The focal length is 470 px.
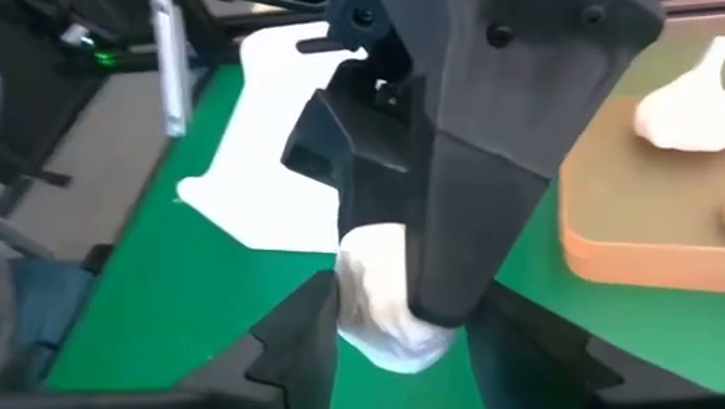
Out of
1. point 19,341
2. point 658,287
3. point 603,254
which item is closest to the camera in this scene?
point 603,254

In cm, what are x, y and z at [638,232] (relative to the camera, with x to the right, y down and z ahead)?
(19.0, 2.0, 32.5)

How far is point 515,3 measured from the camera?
8.9 centimetres

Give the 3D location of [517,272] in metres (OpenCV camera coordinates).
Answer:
(0.109, 0.048, 0.334)

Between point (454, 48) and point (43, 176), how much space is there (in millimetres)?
2307

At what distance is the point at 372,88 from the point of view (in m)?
0.152

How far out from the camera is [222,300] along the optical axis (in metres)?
0.390

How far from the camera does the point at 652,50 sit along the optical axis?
41.1 centimetres

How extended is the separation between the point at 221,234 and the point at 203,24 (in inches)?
10.57

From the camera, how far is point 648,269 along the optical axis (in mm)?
283

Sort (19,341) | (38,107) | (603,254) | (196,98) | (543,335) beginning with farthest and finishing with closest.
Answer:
1. (38,107)
2. (196,98)
3. (19,341)
4. (603,254)
5. (543,335)

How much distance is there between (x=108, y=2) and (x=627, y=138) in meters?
0.680

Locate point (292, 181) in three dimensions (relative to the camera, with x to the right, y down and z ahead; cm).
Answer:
(-5.0, -1.6, 33.5)

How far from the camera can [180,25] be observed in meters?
0.525

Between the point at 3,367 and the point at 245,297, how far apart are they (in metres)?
0.204

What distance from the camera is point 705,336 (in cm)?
27.9

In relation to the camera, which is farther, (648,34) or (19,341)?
(19,341)

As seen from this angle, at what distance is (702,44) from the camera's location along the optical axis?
1.311ft

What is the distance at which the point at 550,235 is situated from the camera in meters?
0.342

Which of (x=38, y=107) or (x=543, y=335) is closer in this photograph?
(x=543, y=335)

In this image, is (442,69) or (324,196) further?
(324,196)

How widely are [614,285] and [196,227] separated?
351 millimetres

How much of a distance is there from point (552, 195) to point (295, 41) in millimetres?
271
